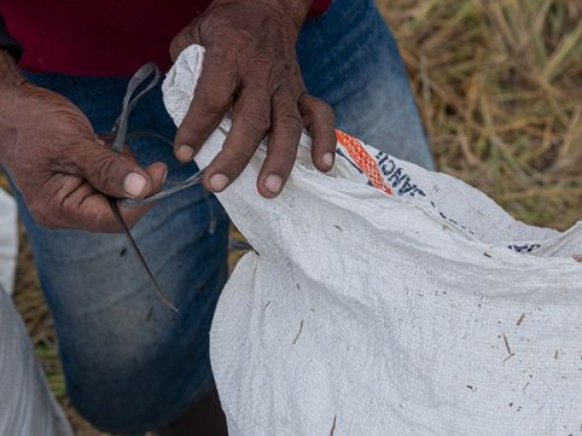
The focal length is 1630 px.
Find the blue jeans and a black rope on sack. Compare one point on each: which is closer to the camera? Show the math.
Blue jeans: at (191, 228), depth ~ 133.1 cm
Black rope on sack: at (117, 145), depth ~ 109.7 cm
Depths: 109.7 < 133.1
Answer: black rope on sack
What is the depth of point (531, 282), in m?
1.02
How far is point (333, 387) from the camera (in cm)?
108.3
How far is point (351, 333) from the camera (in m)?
1.08
